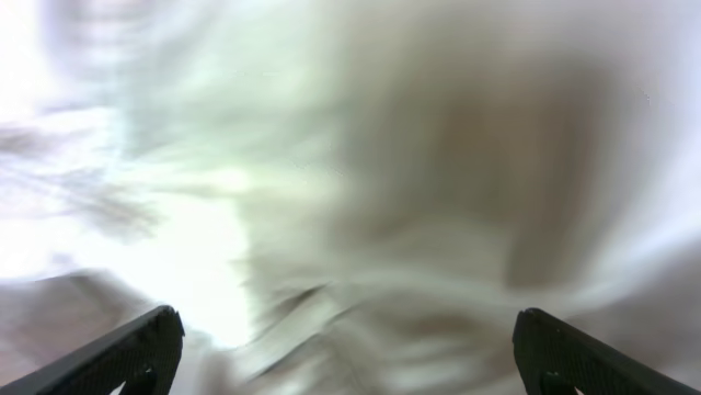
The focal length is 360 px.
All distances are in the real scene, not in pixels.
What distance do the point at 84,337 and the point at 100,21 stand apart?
0.19m

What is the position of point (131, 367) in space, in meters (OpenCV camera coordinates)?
(-0.045, 0.036, 0.074)

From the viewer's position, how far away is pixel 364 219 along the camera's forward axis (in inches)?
6.18

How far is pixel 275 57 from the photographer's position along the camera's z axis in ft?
0.49

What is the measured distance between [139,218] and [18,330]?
0.14m

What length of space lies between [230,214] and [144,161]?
0.173ft

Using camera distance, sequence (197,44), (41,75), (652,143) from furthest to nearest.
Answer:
1. (41,75)
2. (197,44)
3. (652,143)

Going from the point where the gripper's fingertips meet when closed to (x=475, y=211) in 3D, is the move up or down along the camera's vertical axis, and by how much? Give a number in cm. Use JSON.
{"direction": "up", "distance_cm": 2.9}

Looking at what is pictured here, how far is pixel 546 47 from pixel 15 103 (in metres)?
0.26

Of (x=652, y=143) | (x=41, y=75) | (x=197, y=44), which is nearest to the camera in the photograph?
(x=652, y=143)

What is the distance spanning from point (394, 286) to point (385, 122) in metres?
0.07

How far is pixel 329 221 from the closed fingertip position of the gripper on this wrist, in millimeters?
71

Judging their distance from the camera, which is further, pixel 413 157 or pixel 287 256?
pixel 287 256

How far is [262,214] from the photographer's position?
0.555 ft

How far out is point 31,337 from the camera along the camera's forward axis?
0.24 m

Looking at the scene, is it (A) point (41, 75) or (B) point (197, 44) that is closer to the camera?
(B) point (197, 44)

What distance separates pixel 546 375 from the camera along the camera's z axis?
8.2 cm

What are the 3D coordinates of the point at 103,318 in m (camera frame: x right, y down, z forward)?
(-0.148, 0.075, 0.214)

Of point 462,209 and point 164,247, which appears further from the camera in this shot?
point 164,247

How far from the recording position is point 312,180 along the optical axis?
15.9cm

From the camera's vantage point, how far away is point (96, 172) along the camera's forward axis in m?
0.19

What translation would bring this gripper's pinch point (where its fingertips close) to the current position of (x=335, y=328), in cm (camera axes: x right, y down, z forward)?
(-0.6, 3.0, 8.0)

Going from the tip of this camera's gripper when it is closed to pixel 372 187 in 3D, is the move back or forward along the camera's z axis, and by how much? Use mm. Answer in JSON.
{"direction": "forward", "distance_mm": 58}

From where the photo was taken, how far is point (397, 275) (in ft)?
0.52

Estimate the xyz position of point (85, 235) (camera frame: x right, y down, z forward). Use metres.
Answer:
(-0.149, 0.022, 0.201)

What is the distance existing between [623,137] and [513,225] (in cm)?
4.9

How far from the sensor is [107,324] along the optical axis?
214mm
